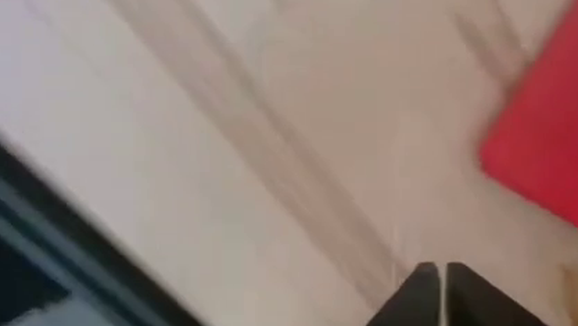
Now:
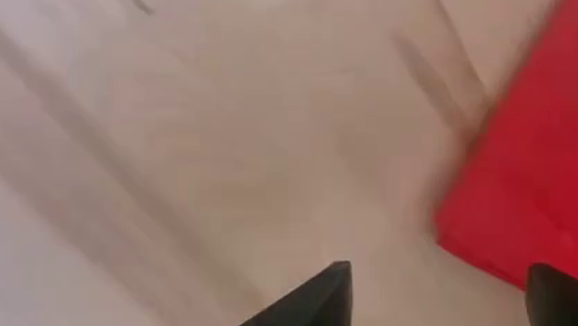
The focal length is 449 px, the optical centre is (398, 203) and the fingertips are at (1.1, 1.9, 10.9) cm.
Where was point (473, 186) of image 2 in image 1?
[511, 126]
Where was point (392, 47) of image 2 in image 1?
[450, 21]
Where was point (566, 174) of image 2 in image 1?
out of view
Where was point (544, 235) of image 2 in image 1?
[573, 170]
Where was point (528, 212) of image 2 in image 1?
[558, 150]
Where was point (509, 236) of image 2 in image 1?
[540, 168]
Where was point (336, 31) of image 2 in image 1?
[410, 11]
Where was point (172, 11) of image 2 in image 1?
out of view
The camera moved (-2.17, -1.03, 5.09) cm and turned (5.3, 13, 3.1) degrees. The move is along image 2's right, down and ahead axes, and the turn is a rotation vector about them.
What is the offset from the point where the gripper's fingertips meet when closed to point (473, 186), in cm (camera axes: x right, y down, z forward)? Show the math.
In image 1: (511, 126)
Lens distortion: small
Corrected for the turn = (511, 126) rotated by (-5.3, -13, -3.1) degrees = (403, 167)
Parallax in x = 403 - 473 = -70 px
Pixels from centre = 403 - 398 = 5 px
Depth = (focal length * move right - pixels from centre * move ahead) / parallax = (449 * (-2.17) - 5 * 5.09) / (-70) = (-974.33 - 25.45) / (-70) = -999.78 / (-70) = 14.3 cm
Right of the camera = (x - centre x) * depth / focal length = (473 - 398) * 14.3 / 449 = 2.4 cm
Down from the camera = (y - centre y) * depth / focal length = (186 - 203) * 14.3 / 449 = -0.5 cm
Offset = (right, down, depth) - fingertips = (2.4, -0.5, 14.3) - (1.1, 1.9, 10.9) = (1.3, -2.4, 3.4) cm
Is that point where the fingertips would close? no
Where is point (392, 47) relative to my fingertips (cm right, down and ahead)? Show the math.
In image 1: (450, 21)
Lens distortion: small
Corrected for the turn = (450, 21) rotated by (-5.3, -13, -3.1) degrees = (339, 68)
Parallax in x = 339 - 392 = -53 px
Pixels from centre = 339 - 398 = -59 px
Depth = (focal length * move right - pixels from centre * move ahead) / parallax = (449 * (-2.17) - (-59) * 5.09) / (-53) = (-974.33 - (-300.31)) / (-53) = -674.02 / (-53) = 12.7 cm
Right of the camera = (x - centre x) * depth / focal length = (392 - 398) * 12.7 / 449 = -0.2 cm
Down from the camera = (y - centre y) * depth / focal length = (47 - 203) * 12.7 / 449 = -4.4 cm
Offset = (right, down, depth) - fingertips = (-0.2, -4.4, 12.7) - (1.1, 1.9, 10.9) = (-1.3, -6.3, 1.8) cm
Is that point where the fingertips would close? no
